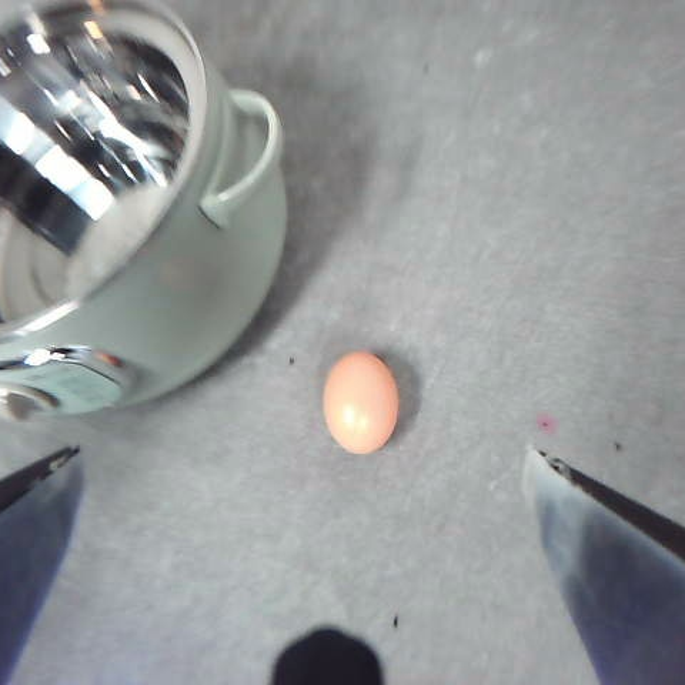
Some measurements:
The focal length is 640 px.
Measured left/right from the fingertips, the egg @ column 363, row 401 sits 1.0 inches right.
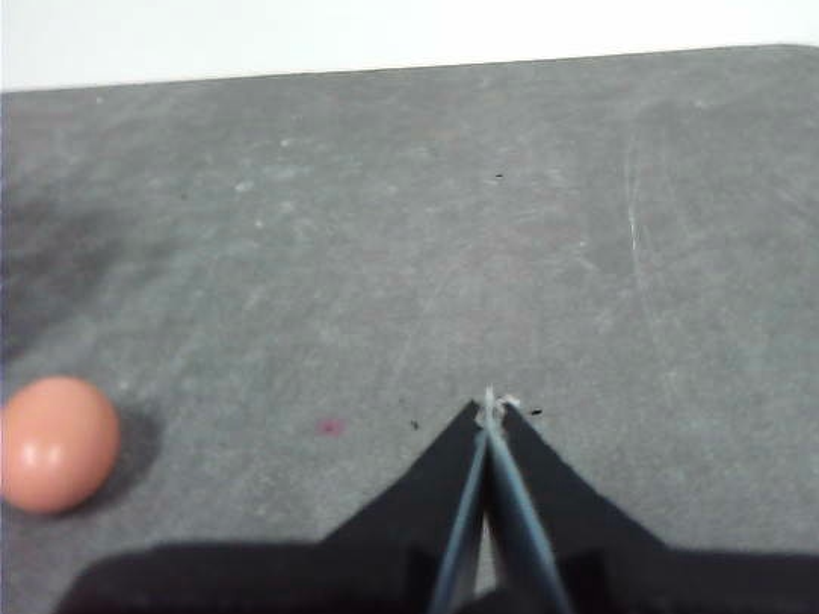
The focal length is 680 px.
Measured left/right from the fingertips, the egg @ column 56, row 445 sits 6.2 inches left.
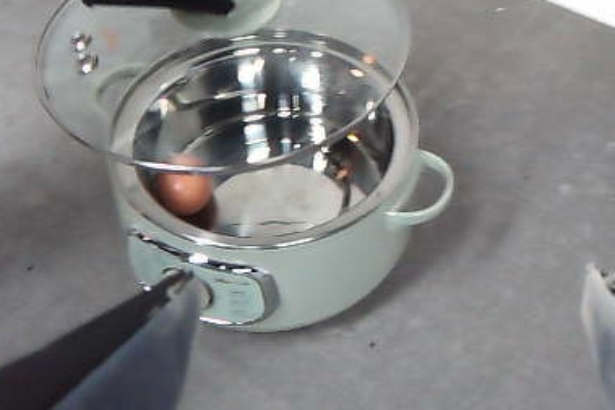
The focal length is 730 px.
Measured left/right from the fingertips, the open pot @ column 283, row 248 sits 3.3 inches left.
